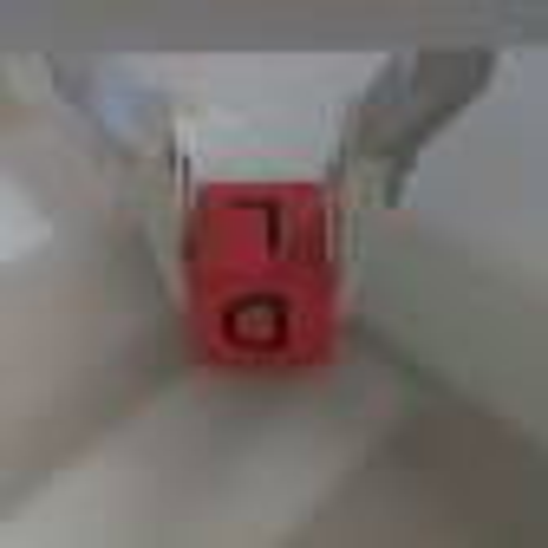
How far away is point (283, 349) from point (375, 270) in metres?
0.048

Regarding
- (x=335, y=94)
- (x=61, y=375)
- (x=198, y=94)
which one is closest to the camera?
(x=61, y=375)

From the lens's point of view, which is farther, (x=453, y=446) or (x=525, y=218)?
(x=525, y=218)

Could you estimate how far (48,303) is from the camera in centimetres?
20.8

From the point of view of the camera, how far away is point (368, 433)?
174mm

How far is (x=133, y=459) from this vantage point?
171 mm

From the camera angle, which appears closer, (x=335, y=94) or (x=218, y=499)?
(x=218, y=499)

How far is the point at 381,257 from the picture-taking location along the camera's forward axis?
0.721 feet

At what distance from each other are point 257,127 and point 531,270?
0.395 ft

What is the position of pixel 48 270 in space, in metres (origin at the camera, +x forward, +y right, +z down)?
(0.218, -0.073, -0.001)

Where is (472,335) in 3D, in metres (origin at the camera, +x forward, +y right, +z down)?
(0.195, 0.055, 0.017)

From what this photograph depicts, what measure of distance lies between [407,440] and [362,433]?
0.45 inches

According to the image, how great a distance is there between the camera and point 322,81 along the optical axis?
23.9cm

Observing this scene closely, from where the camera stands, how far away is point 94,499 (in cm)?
16.4

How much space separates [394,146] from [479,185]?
76 mm

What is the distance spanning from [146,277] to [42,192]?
6.1 cm

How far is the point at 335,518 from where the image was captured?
0.519ft

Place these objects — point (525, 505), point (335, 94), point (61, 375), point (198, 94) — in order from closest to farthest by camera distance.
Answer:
point (525, 505) < point (61, 375) < point (335, 94) < point (198, 94)

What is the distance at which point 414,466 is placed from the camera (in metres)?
0.167

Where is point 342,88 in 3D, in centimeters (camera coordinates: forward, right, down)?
(23.5, 2.1, -6.4)

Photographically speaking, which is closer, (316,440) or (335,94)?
(316,440)

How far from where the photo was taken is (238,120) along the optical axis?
0.278m

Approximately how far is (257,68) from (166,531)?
6.68 inches
